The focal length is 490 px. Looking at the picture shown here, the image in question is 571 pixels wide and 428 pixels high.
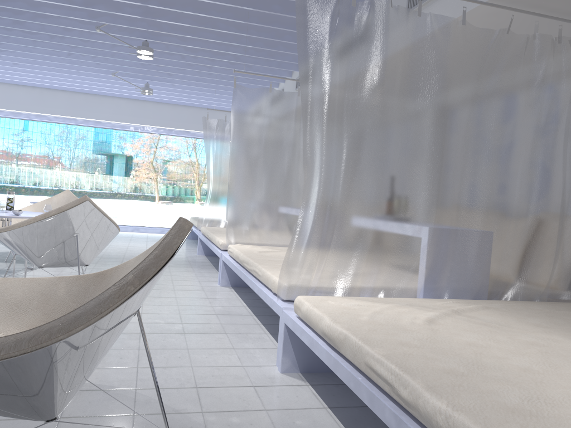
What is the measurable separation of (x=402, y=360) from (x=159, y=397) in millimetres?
742

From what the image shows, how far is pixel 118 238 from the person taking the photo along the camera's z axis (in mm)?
7933

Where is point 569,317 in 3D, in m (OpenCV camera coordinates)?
(1.29, 0.47, 2.25)

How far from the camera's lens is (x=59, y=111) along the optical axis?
8727 mm

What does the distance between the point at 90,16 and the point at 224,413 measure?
4.39 m

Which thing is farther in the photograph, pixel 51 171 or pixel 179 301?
pixel 51 171

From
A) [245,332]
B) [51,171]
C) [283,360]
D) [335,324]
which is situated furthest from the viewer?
[51,171]

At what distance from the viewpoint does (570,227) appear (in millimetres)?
2912

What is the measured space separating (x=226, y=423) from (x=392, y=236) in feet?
4.20

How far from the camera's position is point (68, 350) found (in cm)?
114

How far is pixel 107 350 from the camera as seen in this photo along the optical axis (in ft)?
4.57

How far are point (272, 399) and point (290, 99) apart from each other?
321cm

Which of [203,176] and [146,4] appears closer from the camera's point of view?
[146,4]

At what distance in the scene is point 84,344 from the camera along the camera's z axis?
3.87 ft

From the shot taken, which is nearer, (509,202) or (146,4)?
(509,202)

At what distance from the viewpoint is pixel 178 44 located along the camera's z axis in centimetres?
546

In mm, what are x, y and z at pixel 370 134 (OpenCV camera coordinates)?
(430, -401, 2498)

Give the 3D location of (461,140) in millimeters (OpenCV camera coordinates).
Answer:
(963, -400, 2698)

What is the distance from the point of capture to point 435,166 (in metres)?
2.57

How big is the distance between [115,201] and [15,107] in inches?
113

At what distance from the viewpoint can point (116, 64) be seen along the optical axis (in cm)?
661

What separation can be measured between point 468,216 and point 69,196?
446cm

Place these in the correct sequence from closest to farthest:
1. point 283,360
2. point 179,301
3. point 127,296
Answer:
1. point 127,296
2. point 283,360
3. point 179,301
